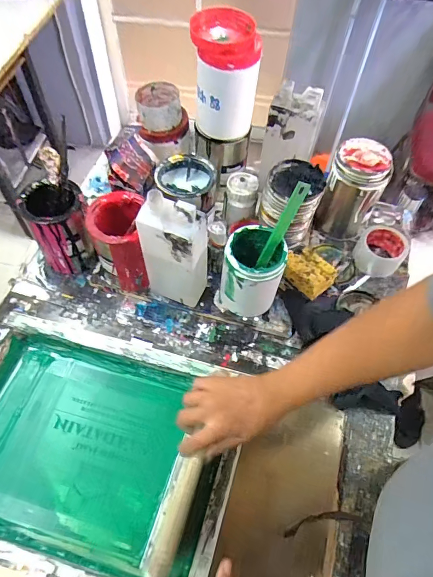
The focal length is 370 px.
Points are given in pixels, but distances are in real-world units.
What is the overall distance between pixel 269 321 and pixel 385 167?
1.152 ft

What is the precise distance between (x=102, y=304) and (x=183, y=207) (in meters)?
0.294

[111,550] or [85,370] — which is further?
[85,370]

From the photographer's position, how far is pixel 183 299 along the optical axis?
0.687 m

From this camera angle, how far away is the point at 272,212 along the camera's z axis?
0.724 meters

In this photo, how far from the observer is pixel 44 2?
1528 mm

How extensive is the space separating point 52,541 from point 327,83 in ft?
8.077

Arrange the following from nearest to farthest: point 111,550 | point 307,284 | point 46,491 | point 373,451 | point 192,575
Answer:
point 192,575 < point 111,550 < point 46,491 < point 373,451 < point 307,284

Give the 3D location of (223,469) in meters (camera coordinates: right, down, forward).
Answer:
(0.011, 0.274, 0.523)

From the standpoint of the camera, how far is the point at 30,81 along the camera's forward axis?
1.840m

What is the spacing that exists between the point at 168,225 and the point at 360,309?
0.418 m

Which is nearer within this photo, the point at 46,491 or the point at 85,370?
the point at 46,491

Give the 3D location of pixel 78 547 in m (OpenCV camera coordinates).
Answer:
(-0.199, 0.371, 0.481)

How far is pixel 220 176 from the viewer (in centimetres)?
81.2

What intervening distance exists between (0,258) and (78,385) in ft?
5.154

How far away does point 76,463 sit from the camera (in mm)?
551

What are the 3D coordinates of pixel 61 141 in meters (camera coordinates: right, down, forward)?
(-0.840, -0.770, 2.109)

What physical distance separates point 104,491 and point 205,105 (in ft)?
2.170

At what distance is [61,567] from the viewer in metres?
0.436

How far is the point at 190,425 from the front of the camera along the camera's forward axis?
18.36 inches

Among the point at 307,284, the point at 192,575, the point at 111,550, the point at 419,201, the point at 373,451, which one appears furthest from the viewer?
the point at 419,201

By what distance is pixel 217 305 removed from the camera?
70.4cm

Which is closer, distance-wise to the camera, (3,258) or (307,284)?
(307,284)
